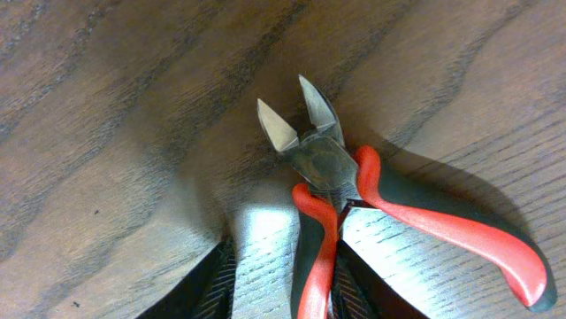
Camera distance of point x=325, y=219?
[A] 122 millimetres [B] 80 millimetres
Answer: B
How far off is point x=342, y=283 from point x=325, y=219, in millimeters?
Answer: 18 millimetres
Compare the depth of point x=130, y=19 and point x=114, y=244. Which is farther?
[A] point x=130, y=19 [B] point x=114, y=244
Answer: B
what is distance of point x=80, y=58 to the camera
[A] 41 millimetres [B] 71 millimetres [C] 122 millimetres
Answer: B
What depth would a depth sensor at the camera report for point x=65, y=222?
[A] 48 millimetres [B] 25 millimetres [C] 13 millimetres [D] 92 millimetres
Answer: D
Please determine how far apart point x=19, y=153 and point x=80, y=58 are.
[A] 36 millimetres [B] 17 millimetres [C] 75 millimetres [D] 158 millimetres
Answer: A
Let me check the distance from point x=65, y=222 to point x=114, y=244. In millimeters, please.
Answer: 16 millimetres
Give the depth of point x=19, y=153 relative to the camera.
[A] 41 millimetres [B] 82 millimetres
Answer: B
